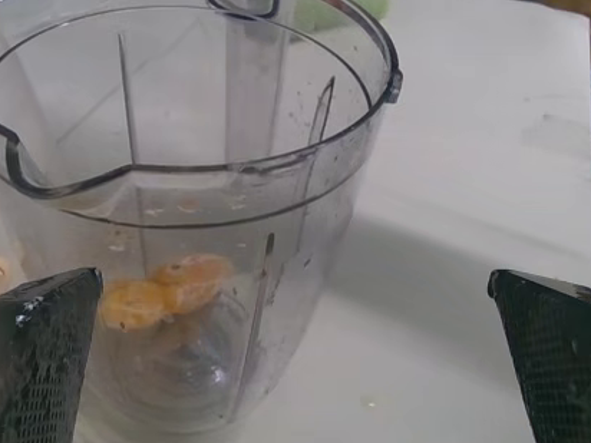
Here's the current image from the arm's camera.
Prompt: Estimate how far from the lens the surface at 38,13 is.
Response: 18.6 cm

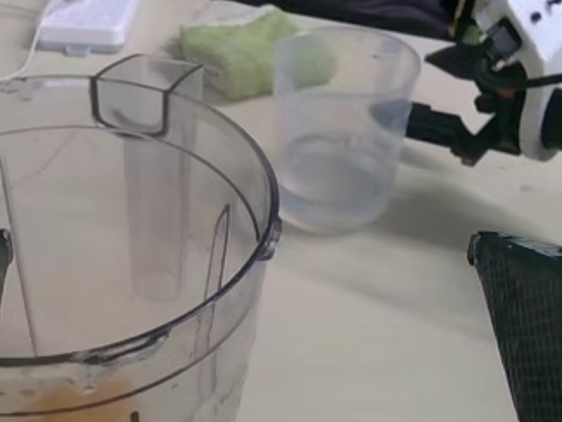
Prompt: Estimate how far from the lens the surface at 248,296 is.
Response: 16.7 cm

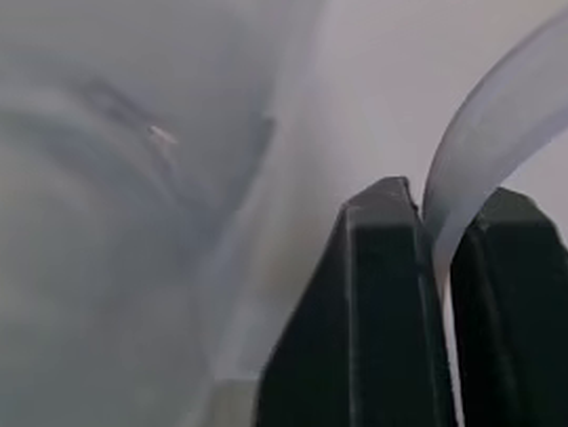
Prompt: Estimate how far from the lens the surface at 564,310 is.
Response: 6.9 cm

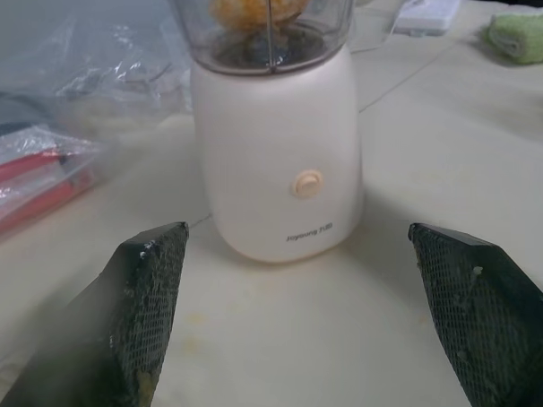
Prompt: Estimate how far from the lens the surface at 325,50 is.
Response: 20.6 cm

